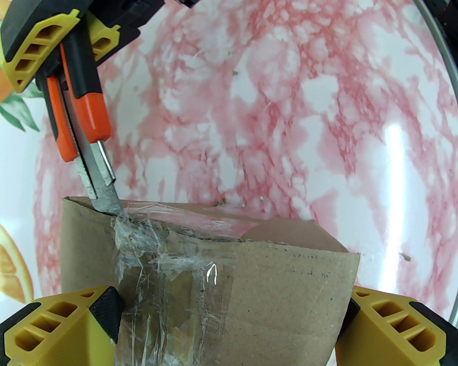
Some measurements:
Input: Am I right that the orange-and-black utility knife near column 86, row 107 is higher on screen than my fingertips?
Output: yes
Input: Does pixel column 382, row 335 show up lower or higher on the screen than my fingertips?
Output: lower
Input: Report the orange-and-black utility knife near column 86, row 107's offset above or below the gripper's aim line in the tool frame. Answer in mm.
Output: up: 73 mm
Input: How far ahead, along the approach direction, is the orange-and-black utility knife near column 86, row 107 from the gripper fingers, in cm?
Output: 2.5 cm
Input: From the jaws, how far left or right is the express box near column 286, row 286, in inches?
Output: right: 1.0 in
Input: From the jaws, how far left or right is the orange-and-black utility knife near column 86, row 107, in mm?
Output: left: 48 mm
